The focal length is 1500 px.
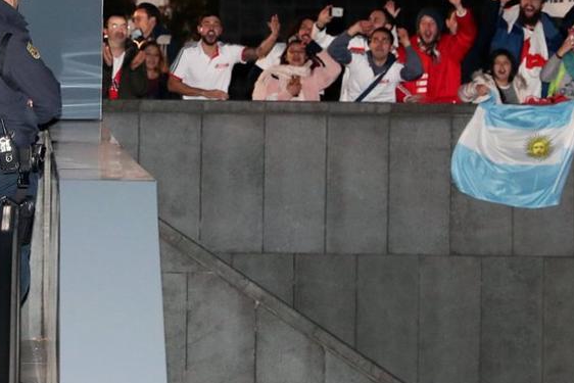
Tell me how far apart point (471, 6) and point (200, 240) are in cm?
1276

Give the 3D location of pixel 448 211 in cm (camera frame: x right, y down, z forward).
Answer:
(129, 16, 1215)

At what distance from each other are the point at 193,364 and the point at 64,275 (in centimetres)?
619

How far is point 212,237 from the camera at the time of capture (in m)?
12.0

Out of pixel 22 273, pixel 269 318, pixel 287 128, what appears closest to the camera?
pixel 22 273

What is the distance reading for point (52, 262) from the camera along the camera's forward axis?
20.7 feet

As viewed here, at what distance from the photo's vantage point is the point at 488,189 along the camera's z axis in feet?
39.7

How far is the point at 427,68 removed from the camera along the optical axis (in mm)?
12940

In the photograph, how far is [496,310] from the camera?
12195 mm

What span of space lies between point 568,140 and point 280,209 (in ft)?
7.75

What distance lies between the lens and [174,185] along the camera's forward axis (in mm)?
11932

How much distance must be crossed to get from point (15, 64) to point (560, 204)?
617 cm

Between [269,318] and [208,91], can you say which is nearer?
[269,318]

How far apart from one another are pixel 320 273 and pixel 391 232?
0.66 m

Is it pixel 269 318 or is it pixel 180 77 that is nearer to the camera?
pixel 269 318

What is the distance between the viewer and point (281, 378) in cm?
1016

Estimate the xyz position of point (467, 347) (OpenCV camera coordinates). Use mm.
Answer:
(1440, 1251, 12228)

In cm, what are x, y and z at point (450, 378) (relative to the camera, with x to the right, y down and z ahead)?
(131, 150, 1226)

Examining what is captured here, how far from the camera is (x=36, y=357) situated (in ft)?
25.3

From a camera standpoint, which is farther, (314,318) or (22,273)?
(314,318)

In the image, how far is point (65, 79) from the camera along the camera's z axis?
8986 millimetres

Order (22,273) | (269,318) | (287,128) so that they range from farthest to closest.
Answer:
(287,128), (269,318), (22,273)

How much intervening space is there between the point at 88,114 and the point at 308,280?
11.2 feet
